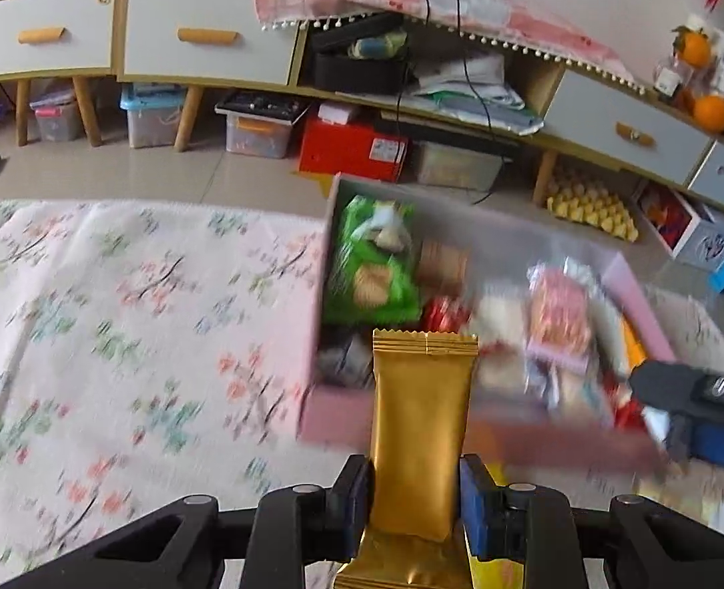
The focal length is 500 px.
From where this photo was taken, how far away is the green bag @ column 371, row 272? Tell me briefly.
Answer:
Looks like 0.288 m.
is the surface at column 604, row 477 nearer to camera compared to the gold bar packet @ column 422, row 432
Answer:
no
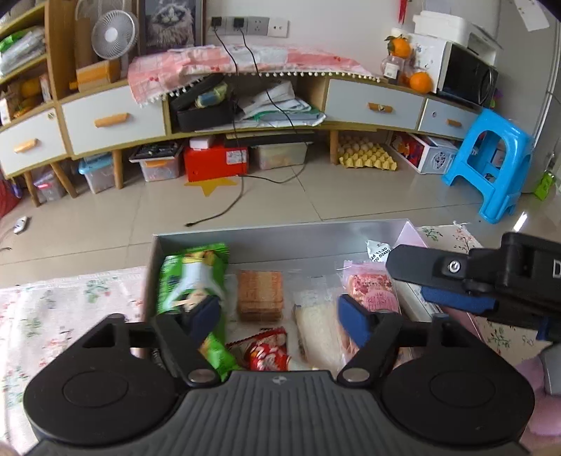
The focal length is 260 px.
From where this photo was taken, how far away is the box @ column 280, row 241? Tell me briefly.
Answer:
Looks like 0.232 m.
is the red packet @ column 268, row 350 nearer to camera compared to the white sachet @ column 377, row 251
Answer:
yes
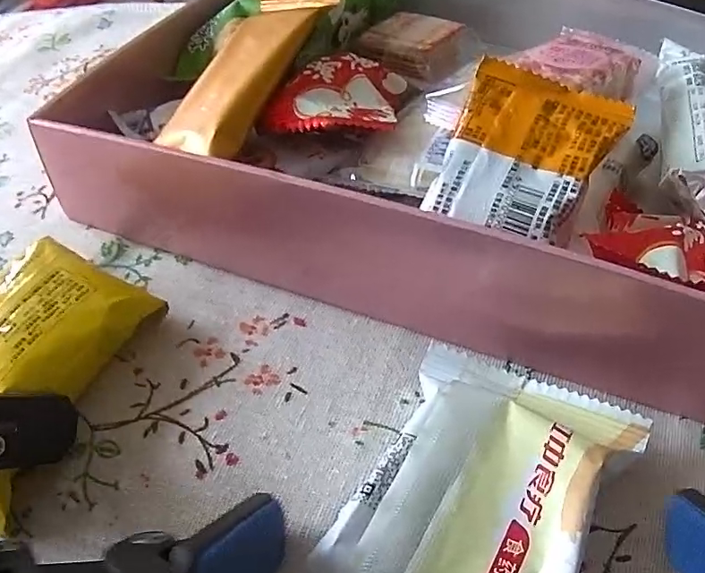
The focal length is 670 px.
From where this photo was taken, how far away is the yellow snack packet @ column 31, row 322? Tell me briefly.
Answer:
Looks like 0.176 m.
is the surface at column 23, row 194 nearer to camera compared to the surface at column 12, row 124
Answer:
yes
